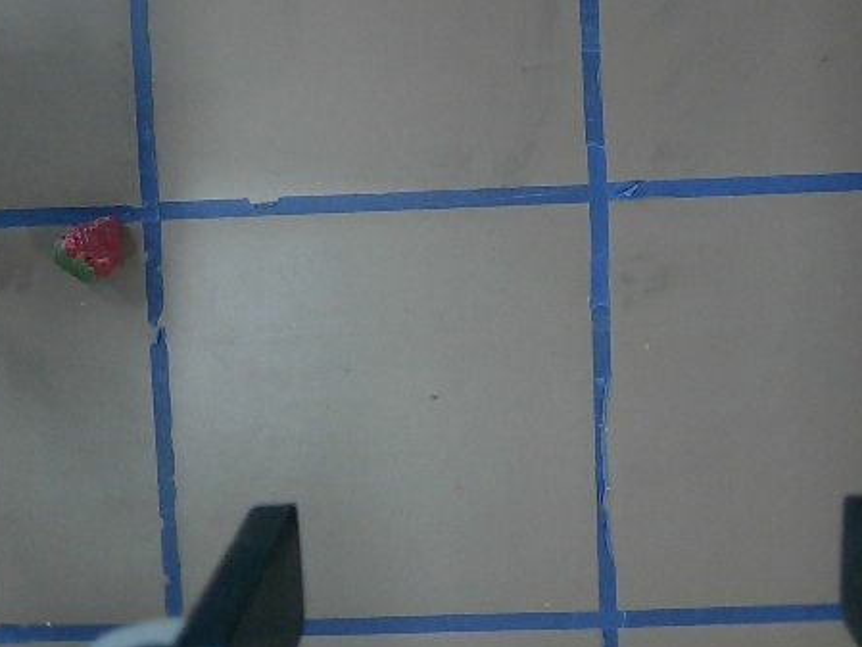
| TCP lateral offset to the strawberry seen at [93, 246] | Left by 0.22 m. |
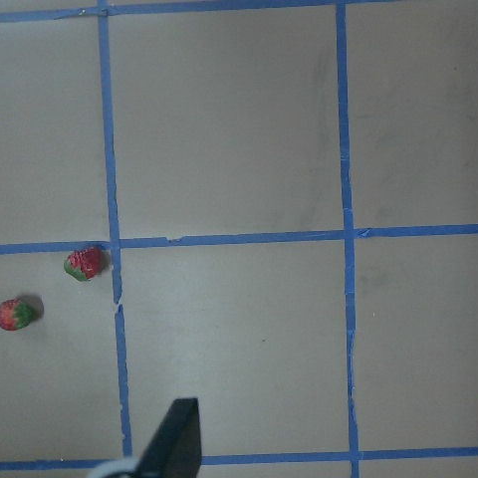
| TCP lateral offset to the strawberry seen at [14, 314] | Left by 0.30 m. |
